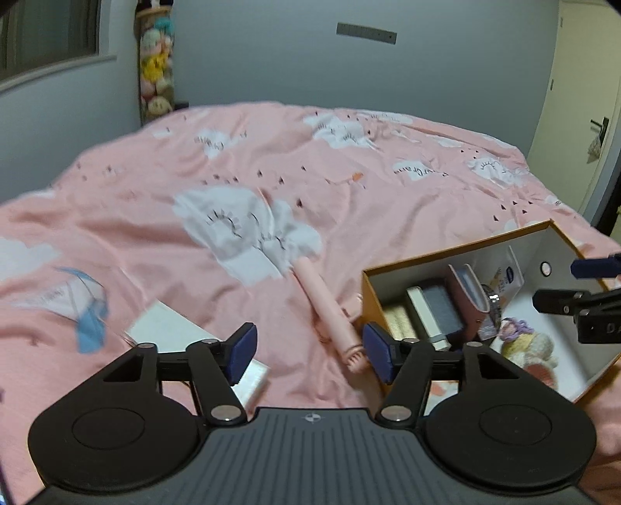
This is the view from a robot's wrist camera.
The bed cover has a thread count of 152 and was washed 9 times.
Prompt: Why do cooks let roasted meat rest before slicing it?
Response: Resting helps the meat keep its juices when it is cut.

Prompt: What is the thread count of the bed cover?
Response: 152

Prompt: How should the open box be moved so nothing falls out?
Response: Keep it level and support it from underneath with both hands.

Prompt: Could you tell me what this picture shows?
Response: A black robot gripper reaches over a bed with a patterned cover, where an open box of small items and a few loose things are lying.

Prompt: Which is at a greater distance from the camera, the surface at (410, 102) or the pink stick at (330, 317)?
Response: surface at (410, 102)

Prompt: Estimate the camera's range to the point at (171, 330). (Unit: mm)
Response: 277

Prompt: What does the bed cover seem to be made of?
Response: Soft woven fabric

